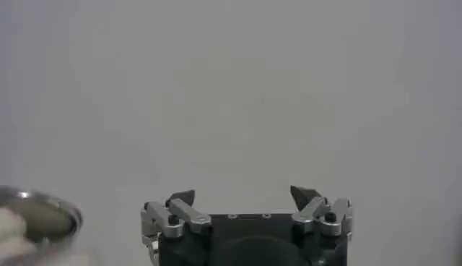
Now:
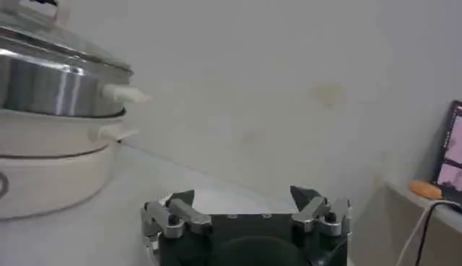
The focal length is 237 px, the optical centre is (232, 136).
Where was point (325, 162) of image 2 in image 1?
out of view
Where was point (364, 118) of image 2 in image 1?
[368, 234]
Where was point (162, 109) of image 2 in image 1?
[135, 234]
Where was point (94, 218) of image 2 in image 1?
out of view
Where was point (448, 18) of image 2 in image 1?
[435, 120]
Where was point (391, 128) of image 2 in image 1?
[404, 244]
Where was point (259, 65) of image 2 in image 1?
[239, 180]
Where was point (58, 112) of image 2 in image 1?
out of view
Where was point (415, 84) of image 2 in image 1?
[420, 191]
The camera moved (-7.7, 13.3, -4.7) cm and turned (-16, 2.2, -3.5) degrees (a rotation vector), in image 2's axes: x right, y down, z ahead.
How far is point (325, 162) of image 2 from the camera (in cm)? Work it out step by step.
Same point in image 1: out of view, so can't triangulate
Depth ≈ 66.0 cm
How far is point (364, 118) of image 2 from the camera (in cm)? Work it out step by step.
Same point in image 1: (368, 234)
Lens distortion: small
Without the rotation = (368, 234) rotated by (16, -2.2, 3.5) degrees = (343, 169)
Parallax in y = 169 - 118 = 51 px
Pixels from centre = 169 - 136 = 33 px
Depth = (focal length · move down - pixels from centre · move ahead) / parallax = (237 · 13.3 - 33 · (-4.7)) / 51 = (3152.1 - (-155.1)) / 51 = 3307.2 / 51 = 64.8 cm
